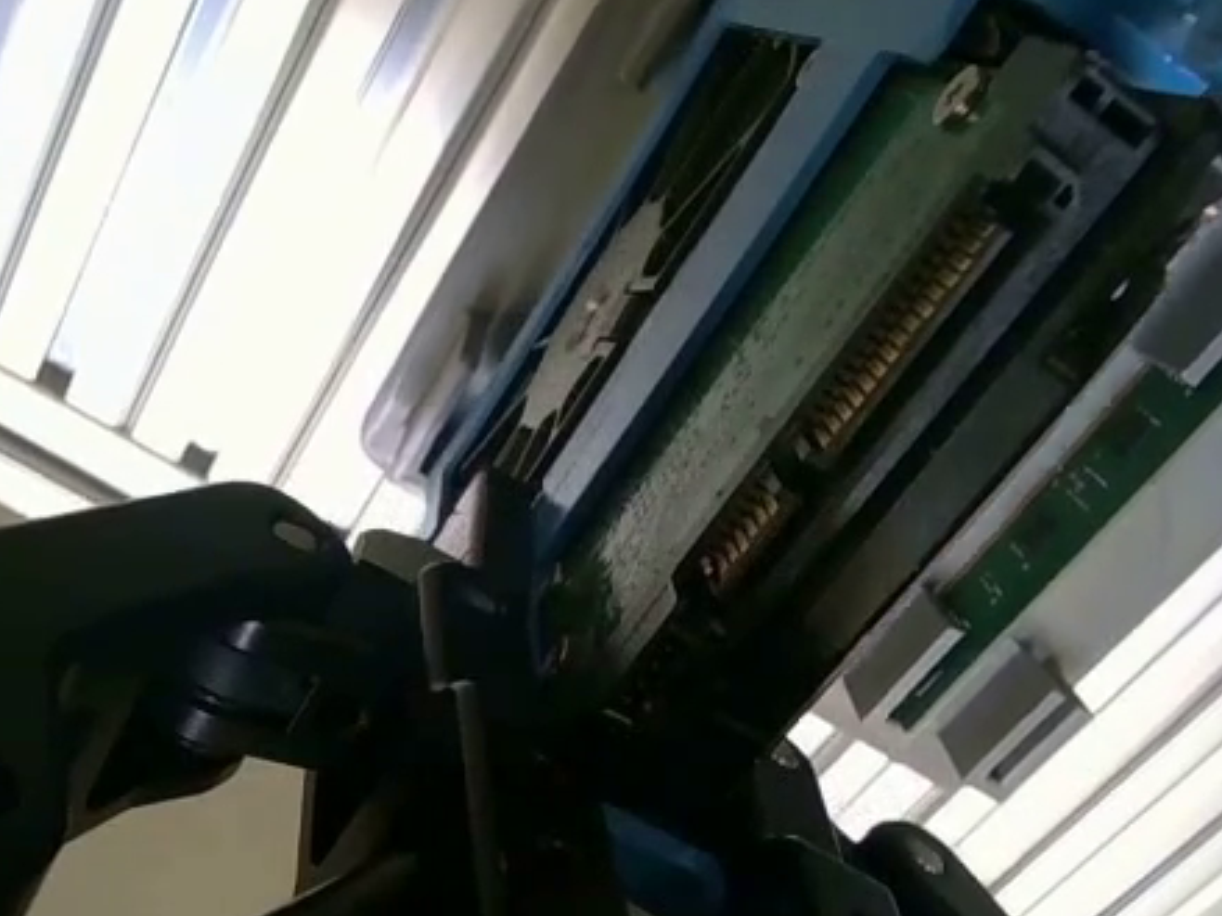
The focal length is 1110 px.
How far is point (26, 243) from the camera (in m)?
0.269
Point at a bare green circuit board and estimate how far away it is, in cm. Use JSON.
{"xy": [906, 171], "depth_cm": 10.5}
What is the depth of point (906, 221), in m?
0.101
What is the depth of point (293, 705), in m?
0.107
